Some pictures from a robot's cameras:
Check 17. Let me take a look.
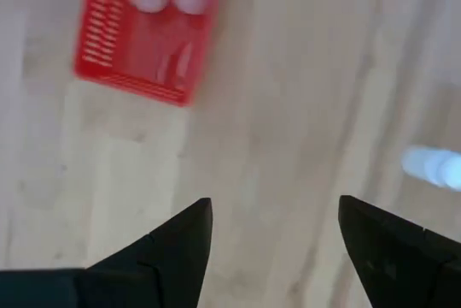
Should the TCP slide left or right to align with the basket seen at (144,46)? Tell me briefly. Left, I think.
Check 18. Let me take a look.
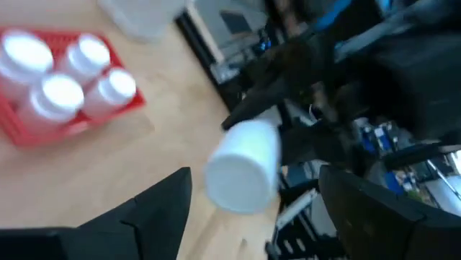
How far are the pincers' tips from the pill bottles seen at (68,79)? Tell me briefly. Approximately 9.0 inches.
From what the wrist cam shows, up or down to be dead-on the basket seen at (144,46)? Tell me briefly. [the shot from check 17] Move the hand up.
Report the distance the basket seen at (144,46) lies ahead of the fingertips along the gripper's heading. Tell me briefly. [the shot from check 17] Roughly 9.2 inches ahead of the tips.
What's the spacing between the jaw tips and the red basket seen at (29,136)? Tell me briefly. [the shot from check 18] About 9.5 inches from the red basket seen at (29,136).
